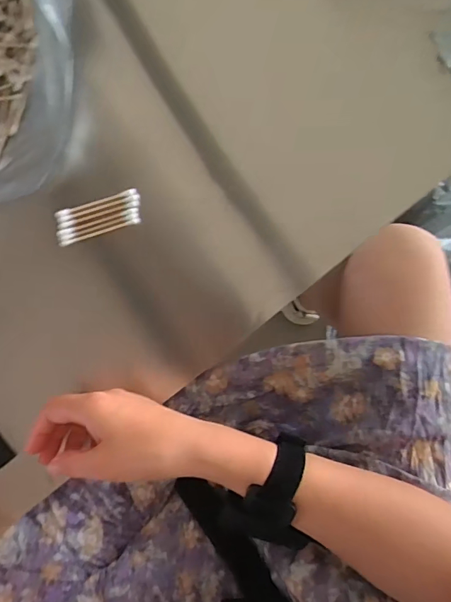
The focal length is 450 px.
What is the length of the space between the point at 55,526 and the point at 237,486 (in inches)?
8.89

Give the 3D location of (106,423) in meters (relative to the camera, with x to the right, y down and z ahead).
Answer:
(-0.084, 0.086, 0.317)

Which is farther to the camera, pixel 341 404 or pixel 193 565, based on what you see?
pixel 193 565

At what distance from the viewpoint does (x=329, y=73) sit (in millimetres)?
693

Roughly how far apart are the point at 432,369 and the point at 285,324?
54.7 centimetres

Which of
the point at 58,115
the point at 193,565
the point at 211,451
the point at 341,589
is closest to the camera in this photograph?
the point at 211,451

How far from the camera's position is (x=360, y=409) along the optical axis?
0.372m

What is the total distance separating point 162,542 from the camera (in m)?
0.462

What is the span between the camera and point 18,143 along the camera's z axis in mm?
409

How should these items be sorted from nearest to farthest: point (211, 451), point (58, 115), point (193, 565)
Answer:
point (211, 451) → point (58, 115) → point (193, 565)

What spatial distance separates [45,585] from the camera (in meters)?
0.406

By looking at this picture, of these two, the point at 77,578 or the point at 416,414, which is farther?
the point at 77,578

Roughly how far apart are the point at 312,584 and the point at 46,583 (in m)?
0.240

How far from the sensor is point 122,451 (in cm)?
31.1

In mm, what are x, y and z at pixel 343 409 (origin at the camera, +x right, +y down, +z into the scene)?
(102, 93, 388)

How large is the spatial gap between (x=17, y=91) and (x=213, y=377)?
0.321m

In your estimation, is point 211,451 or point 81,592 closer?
point 211,451

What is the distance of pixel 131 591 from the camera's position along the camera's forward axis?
403 mm

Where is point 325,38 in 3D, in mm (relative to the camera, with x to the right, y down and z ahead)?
(155, -404, 691)

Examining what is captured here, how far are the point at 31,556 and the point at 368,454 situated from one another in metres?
0.323

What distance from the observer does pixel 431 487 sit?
34.6 centimetres

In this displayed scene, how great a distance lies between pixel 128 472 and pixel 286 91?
662 millimetres

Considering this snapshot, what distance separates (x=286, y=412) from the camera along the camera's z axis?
1.450ft
